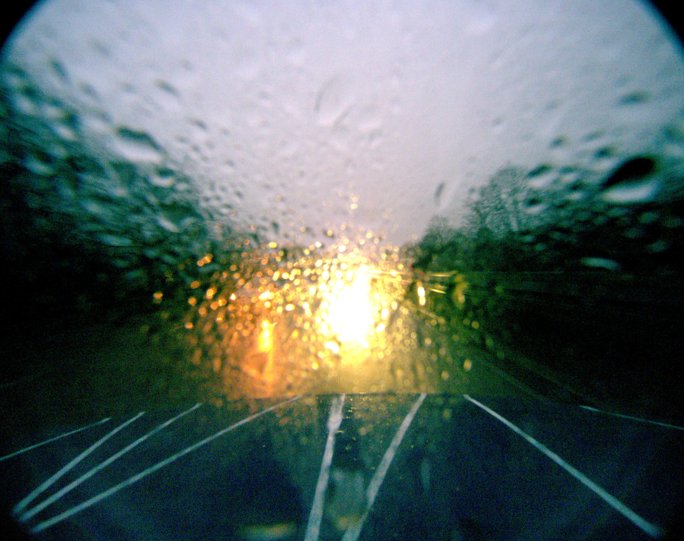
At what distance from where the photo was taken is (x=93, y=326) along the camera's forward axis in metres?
9.10

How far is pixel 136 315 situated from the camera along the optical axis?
11.2 metres

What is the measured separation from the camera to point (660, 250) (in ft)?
50.6

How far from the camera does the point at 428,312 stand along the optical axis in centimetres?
857

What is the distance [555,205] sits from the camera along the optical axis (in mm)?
25126

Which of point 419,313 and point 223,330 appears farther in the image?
point 419,313

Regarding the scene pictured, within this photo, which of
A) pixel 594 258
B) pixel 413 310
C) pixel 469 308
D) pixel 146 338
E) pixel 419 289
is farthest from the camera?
pixel 594 258

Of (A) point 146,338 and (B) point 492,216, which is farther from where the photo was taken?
(B) point 492,216

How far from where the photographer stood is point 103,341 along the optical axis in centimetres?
691

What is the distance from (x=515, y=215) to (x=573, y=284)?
117ft

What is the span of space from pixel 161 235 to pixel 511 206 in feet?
133

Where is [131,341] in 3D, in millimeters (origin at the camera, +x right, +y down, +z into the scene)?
(-5954, 1905, 6731)

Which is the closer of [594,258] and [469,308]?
[469,308]

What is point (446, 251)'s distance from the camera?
52.0m

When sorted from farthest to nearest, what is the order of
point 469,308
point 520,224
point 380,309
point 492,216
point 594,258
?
point 492,216 → point 520,224 → point 594,258 → point 380,309 → point 469,308

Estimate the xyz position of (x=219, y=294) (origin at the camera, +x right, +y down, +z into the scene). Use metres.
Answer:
(-10.46, 1.83, 20.22)

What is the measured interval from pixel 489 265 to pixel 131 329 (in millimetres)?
41525

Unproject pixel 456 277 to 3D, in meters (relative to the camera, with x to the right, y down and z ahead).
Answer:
(3.99, 0.14, 8.46)

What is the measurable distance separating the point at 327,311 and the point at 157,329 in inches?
236

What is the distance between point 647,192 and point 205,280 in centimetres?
3687

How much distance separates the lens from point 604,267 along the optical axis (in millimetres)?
19361

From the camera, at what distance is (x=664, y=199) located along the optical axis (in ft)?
49.7

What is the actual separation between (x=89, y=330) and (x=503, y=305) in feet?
43.6
